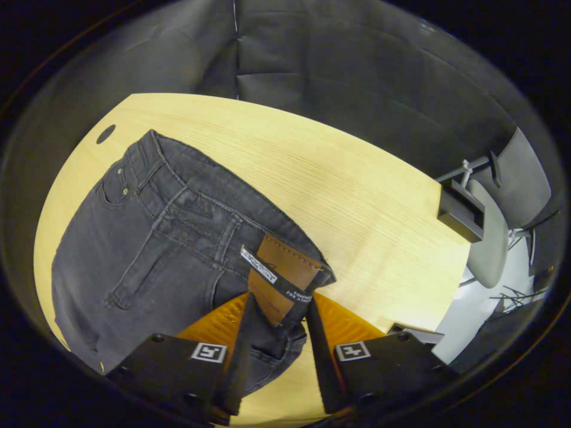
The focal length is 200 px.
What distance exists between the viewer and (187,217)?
14.4 cm

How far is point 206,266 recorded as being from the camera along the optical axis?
0.451 feet

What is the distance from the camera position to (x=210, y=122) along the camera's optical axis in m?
0.176

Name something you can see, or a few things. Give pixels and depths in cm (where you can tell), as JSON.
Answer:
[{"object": "jeans", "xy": [153, 249], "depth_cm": 13.9}, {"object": "grey chair", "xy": [492, 238]}, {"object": "black clamp", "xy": [459, 211]}]

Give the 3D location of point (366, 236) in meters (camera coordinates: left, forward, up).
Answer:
(-0.066, 0.145, -0.021)

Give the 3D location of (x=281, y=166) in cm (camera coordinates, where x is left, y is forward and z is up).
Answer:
(0.3, 16.1, 4.7)

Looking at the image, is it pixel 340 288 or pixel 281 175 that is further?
pixel 281 175

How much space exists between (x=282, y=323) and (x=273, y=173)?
0.133 m

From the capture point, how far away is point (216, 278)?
134mm

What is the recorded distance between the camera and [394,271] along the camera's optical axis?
13.6 cm

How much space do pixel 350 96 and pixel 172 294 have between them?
771mm

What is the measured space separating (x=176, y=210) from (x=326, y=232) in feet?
0.415

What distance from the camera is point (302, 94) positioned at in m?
0.599

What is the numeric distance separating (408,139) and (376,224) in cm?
73.7

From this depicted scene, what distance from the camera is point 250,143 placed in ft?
0.548

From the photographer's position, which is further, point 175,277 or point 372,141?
point 372,141

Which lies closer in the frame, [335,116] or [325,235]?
[325,235]

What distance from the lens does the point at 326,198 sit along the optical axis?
154 mm
